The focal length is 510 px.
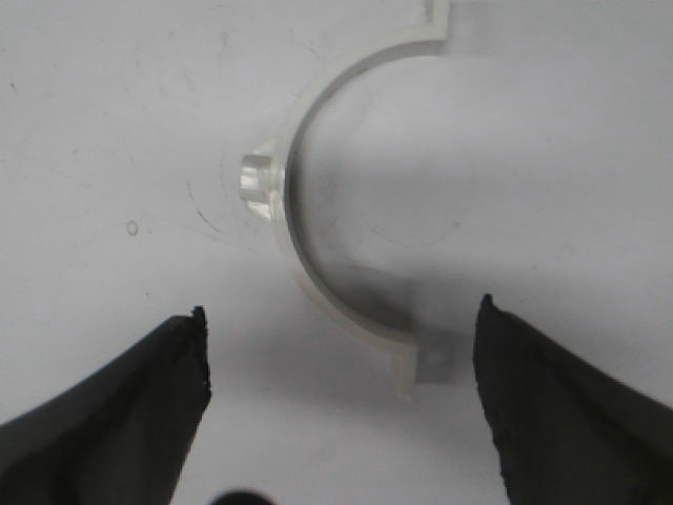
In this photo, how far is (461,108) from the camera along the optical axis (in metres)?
0.211

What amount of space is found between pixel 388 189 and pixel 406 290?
0.043m

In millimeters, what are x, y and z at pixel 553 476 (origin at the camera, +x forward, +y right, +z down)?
(85, 35, 40)

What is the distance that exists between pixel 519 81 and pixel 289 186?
10.3 centimetres

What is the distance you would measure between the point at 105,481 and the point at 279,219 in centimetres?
14.2

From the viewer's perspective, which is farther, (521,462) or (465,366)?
(465,366)

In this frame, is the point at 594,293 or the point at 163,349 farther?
the point at 594,293

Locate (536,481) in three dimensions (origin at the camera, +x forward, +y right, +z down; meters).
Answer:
(0.090, 0.035, 0.044)

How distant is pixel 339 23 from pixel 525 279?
12.9cm

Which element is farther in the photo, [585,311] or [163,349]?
[585,311]

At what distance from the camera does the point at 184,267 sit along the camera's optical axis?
0.215 meters

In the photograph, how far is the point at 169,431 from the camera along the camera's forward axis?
0.319 ft

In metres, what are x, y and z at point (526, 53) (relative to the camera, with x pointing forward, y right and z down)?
(0.210, 0.076, -0.071)

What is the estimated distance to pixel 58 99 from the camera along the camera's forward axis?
0.214 m

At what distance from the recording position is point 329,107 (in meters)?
0.212

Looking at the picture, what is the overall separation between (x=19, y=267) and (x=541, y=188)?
218 millimetres

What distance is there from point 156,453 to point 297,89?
6.12 inches

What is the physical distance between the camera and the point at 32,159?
215mm

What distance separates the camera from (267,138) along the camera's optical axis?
213 millimetres

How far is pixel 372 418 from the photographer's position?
216mm

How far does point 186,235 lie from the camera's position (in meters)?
0.215
